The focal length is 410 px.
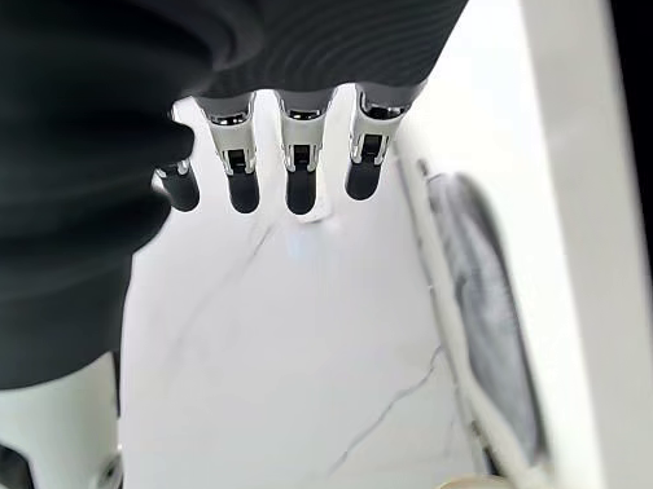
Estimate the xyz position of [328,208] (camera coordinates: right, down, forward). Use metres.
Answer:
(0.002, -0.070, 0.829)

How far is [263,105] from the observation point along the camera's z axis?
80.0 centimetres

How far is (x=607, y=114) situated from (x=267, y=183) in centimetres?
64.6

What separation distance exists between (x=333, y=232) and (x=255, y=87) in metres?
0.745

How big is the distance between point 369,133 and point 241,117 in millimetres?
49

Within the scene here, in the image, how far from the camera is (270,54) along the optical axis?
82 millimetres

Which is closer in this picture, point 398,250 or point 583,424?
point 583,424

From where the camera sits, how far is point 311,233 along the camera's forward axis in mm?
844

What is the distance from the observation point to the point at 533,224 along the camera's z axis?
31.0cm

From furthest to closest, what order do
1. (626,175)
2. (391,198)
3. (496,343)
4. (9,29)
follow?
(391,198) > (496,343) > (626,175) > (9,29)

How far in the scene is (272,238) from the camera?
85.5 centimetres

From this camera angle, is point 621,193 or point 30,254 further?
point 621,193

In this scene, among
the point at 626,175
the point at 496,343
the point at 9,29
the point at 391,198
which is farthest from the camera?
the point at 391,198

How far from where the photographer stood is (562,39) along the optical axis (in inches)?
9.79

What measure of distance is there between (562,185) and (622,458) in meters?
0.191

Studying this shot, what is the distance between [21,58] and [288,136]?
119 mm

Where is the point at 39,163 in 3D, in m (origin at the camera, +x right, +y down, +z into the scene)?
(-0.035, -0.010, 0.047)

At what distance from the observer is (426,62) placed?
9.5cm

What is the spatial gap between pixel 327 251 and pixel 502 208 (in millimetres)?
515

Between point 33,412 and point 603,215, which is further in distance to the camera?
point 603,215

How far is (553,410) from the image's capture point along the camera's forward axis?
0.360 metres

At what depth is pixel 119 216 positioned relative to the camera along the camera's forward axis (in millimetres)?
58

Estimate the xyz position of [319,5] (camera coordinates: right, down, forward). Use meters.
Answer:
(-0.001, -0.041, 0.071)
